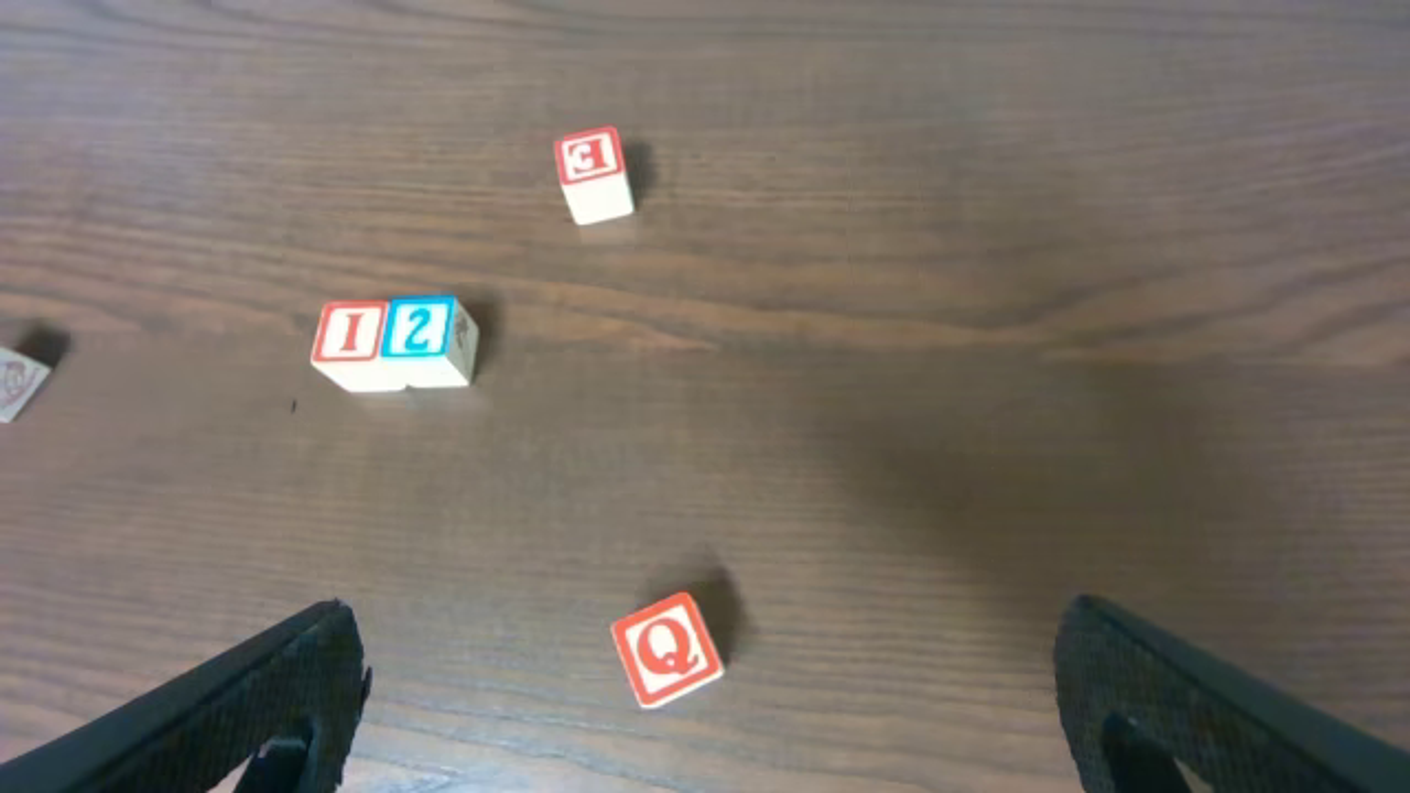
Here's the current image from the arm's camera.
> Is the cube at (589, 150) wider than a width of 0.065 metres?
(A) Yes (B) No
B
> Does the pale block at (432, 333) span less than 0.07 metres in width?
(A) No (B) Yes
B
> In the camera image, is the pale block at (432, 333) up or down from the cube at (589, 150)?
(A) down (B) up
A
